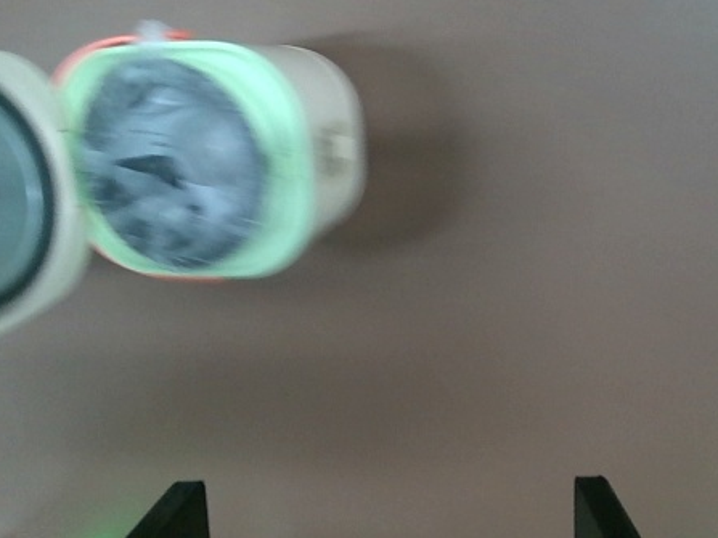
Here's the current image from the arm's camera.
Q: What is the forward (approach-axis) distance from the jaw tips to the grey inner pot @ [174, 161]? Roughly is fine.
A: 10 in
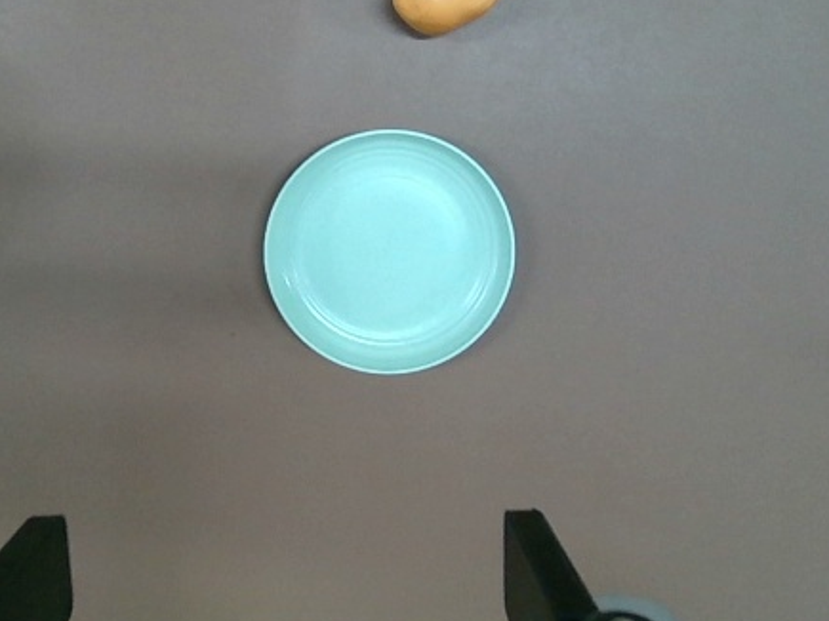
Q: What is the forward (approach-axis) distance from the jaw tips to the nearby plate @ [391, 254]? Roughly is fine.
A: 17 in
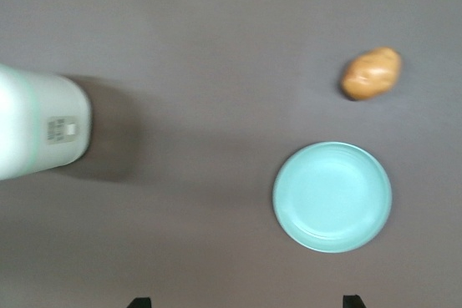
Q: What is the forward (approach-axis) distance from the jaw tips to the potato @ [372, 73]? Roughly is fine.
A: 14 in
